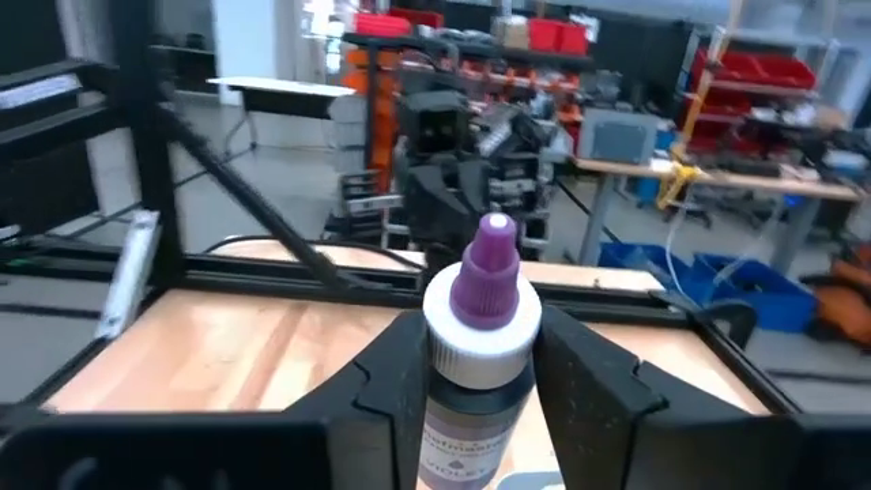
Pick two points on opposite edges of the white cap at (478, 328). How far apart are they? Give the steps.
Real size ≈ 2.3 cm
Edge pixels: (426, 317), (534, 341)
Size in the image = √((534 - 426)² + (341 - 317)²) = 111 px
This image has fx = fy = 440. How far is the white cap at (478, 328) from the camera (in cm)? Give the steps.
Depth = focal length × real size / size in the image = 440 × 2.3 / 111 = 9.1 cm
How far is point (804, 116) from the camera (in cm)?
340.5
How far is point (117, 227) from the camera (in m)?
2.619
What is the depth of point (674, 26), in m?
4.025
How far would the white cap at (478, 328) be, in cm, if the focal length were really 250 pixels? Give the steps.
Depth = focal length × real size / size in the image = 250 × 2.3 / 111 = 5.2 cm
